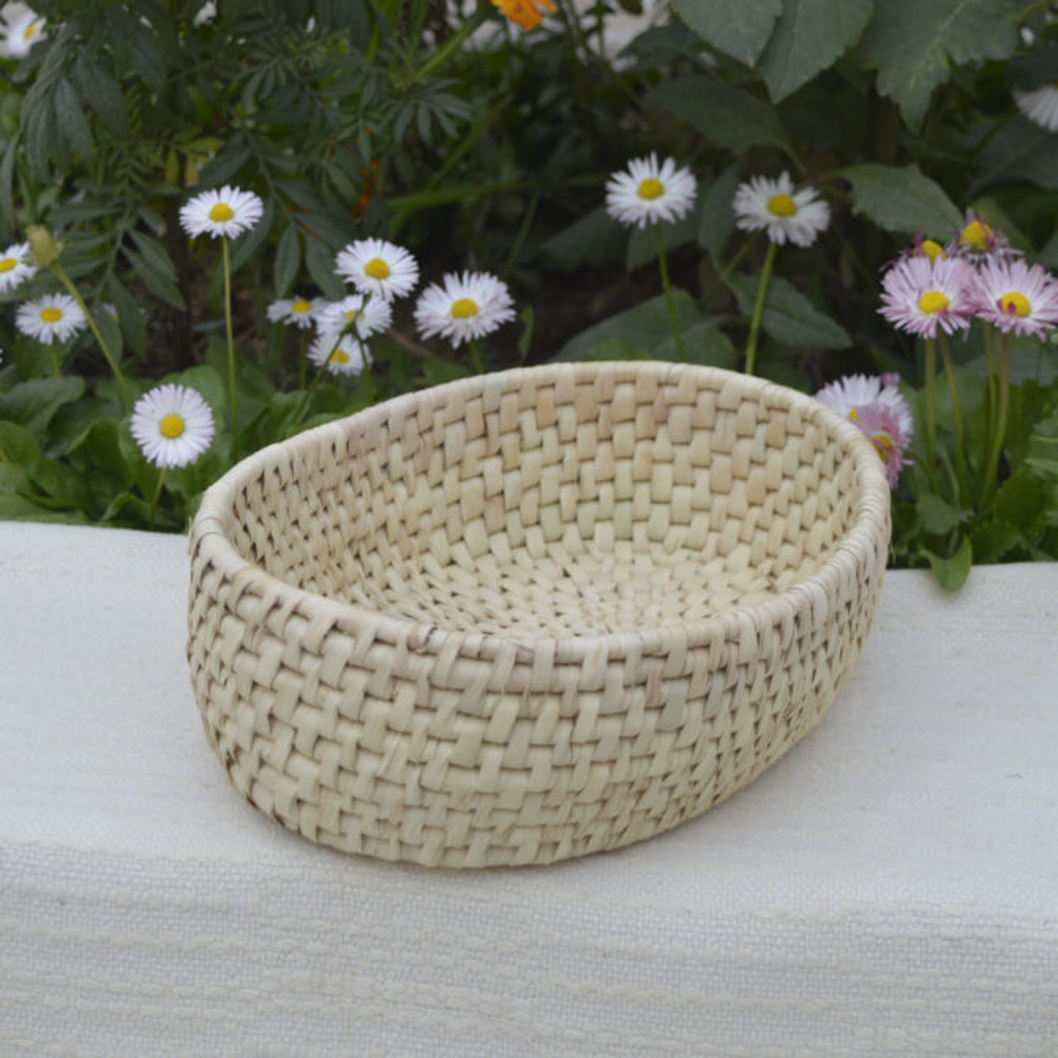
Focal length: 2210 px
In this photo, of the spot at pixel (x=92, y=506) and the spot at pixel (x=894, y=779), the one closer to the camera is the spot at pixel (x=894, y=779).
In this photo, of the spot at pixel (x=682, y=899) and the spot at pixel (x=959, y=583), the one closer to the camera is the spot at pixel (x=682, y=899).
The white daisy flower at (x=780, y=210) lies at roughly 778 millimeters from the camera.
